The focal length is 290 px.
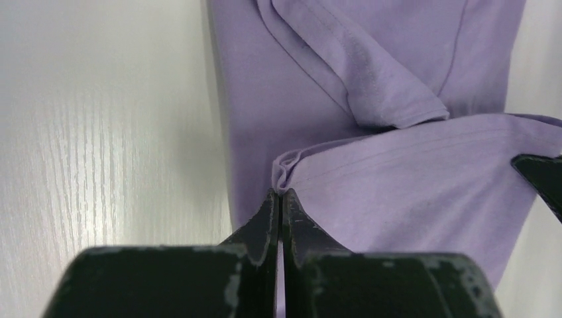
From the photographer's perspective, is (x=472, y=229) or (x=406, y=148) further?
(x=472, y=229)

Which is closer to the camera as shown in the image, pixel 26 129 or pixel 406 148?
pixel 26 129

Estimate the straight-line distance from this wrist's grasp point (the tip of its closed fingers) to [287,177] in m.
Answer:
0.015

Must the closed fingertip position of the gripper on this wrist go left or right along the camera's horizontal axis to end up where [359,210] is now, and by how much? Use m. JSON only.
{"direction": "right", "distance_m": 0.052}

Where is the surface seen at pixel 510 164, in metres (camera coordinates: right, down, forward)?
(0.180, 0.003, 0.228)

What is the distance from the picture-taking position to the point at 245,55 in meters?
0.158

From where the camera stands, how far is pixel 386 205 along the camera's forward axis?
20.2 cm

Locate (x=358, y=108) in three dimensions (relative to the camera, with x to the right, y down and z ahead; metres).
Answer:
(0.046, -0.033, 0.180)

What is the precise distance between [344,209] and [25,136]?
0.174 meters

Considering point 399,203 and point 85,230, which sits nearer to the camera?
point 85,230

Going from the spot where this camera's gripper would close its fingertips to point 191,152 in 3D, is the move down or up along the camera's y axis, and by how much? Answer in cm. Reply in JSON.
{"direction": "up", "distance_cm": 2.3}

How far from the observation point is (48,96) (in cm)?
13.2

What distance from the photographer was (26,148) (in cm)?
13.3

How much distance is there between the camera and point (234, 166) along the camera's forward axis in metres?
0.169

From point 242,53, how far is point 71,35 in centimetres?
7.9

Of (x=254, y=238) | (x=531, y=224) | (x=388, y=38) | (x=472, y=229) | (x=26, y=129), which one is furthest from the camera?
(x=531, y=224)

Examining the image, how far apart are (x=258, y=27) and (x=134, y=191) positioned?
0.368 ft

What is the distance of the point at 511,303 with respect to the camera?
342 millimetres

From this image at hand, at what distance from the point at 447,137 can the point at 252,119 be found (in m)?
0.137

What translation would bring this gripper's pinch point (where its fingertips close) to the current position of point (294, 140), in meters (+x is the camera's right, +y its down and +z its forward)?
(0.007, -0.030, 0.028)

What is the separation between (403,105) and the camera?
176 mm

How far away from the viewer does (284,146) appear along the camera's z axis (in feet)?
0.576

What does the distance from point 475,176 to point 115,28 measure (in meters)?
0.258

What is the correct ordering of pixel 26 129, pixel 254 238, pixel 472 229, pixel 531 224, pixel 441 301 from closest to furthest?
pixel 441 301 → pixel 254 238 → pixel 26 129 → pixel 472 229 → pixel 531 224

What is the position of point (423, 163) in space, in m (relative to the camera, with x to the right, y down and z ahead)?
(0.097, 0.002, 0.202)

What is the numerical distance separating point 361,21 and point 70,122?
0.558ft

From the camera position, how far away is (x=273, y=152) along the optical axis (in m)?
0.174
